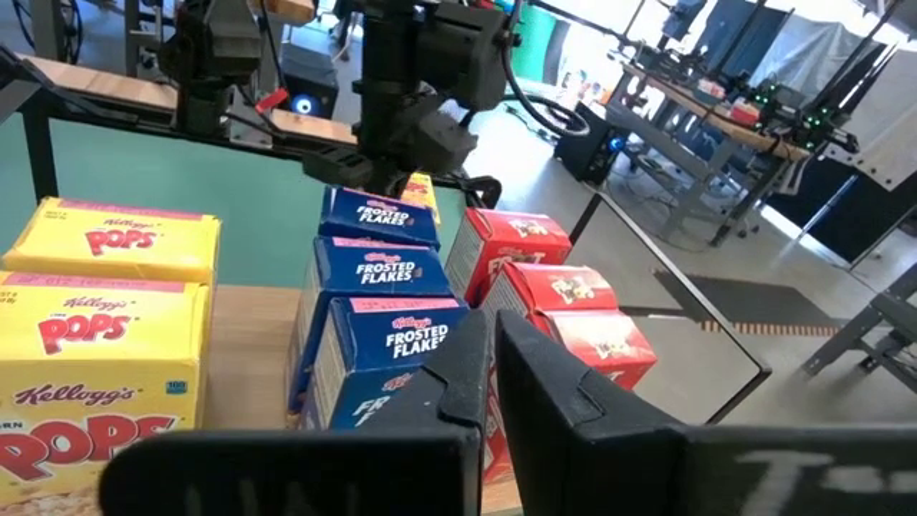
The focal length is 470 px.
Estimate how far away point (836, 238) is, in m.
3.978
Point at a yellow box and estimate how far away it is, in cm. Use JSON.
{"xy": [83, 238], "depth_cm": 18.6}
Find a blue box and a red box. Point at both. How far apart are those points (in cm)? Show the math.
Blue box: pixel (361, 215), depth ≈ 27.4 cm
Red box: pixel (502, 237), depth ≈ 31.7 cm
Difference across the image ≈ 8.7 cm
Depth difference = 31.7 − 27.4 = 4.3 cm
Total distance = √(difference across the image² + depth difference²) = √(8.7² + 4.3²) = 9.7 cm
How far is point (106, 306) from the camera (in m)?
0.164
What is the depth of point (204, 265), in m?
0.200
